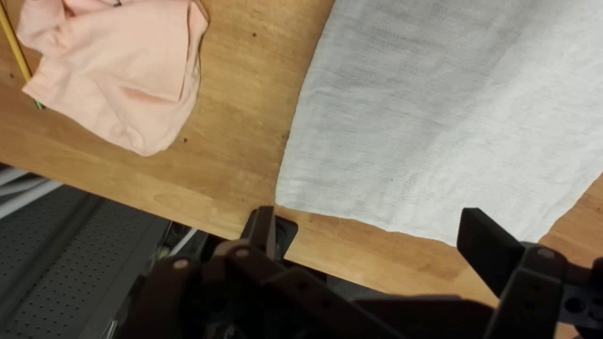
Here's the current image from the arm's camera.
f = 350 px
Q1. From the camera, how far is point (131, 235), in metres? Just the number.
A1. 1.247

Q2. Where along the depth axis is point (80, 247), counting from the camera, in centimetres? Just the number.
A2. 109.3

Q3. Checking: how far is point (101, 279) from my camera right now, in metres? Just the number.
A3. 1.080

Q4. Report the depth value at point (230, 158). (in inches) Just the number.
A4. 18.7

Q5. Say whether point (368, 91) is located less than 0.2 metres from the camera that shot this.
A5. nope

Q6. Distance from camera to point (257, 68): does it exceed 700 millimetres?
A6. nope

